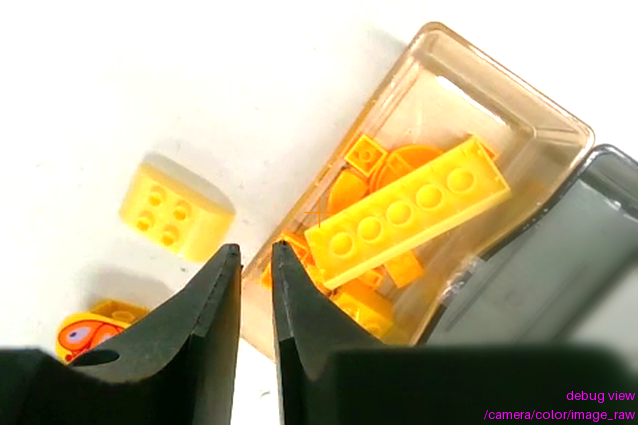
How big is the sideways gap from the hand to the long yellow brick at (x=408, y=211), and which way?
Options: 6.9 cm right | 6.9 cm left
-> 6.9 cm right
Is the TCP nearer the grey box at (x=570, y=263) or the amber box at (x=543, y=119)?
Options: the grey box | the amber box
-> the amber box
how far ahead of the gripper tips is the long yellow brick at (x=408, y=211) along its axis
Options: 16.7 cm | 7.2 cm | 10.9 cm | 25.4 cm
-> 7.2 cm
